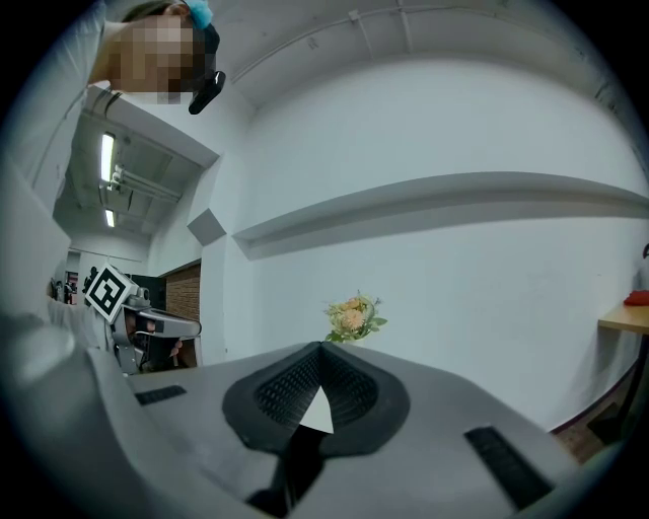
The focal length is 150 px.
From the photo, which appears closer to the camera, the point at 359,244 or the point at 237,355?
the point at 359,244

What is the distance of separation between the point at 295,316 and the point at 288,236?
45.8 centimetres

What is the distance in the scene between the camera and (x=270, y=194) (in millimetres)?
792

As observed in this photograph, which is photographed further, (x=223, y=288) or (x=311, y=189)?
(x=223, y=288)

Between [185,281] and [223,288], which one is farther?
[185,281]

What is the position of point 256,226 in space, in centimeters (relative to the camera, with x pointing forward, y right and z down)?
(81.9, -38.6, -21.0)

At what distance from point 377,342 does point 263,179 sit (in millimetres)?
1080

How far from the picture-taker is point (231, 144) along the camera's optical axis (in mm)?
987

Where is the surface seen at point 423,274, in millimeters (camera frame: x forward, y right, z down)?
(554, 401, 44)

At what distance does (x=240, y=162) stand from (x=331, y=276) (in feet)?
3.729

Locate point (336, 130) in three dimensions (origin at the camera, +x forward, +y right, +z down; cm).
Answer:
(66.9, 6.6, -71.5)

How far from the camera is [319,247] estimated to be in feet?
2.563

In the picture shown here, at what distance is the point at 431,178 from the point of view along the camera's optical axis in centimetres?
45.8

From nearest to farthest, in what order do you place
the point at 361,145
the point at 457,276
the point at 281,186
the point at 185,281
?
the point at 457,276 → the point at 361,145 → the point at 281,186 → the point at 185,281

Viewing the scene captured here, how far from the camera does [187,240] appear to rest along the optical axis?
143.3 cm

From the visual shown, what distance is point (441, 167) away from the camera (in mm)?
431

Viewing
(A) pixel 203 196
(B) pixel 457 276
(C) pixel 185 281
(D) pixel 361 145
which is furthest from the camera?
(C) pixel 185 281

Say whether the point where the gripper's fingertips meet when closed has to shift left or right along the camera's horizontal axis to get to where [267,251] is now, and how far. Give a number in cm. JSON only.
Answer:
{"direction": "left", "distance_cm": 35.7}

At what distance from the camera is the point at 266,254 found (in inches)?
37.35

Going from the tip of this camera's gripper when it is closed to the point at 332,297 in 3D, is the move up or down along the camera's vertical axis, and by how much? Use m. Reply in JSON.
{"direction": "down", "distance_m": 0.109}

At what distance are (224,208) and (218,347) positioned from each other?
89.7 centimetres

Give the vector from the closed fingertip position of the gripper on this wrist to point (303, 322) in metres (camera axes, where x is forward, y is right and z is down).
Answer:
(0.658, -0.098, 0.257)

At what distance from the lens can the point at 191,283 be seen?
4.803 ft

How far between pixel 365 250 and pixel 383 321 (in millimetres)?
351

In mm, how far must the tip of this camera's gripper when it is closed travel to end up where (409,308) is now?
588

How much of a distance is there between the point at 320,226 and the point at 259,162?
2.242ft

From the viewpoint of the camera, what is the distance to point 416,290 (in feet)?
1.829
